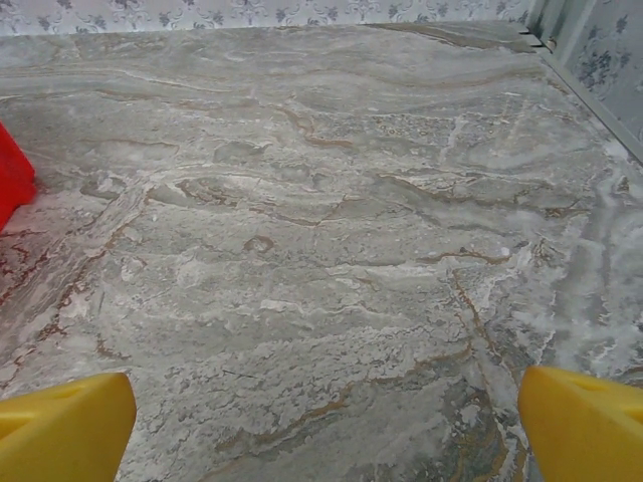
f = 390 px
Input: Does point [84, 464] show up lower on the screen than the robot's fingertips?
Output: yes
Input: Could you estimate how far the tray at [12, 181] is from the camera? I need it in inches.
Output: 8.0
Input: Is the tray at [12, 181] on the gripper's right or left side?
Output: left
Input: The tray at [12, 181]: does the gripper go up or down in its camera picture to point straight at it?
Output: up
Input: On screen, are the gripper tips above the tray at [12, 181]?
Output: no
